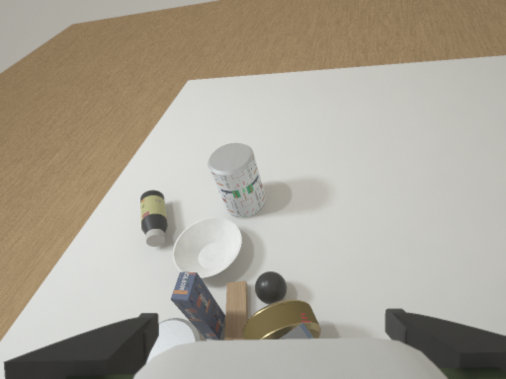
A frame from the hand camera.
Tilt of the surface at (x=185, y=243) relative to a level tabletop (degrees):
45°
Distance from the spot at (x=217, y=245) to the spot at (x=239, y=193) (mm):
92 mm
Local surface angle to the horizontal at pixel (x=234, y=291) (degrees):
0°
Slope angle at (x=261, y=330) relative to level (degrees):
27°
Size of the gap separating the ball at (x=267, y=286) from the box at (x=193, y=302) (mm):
50 mm
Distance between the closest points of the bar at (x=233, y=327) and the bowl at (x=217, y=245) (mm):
20 mm
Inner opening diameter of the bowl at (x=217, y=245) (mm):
104 mm
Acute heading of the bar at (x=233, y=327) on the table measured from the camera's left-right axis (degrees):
89°
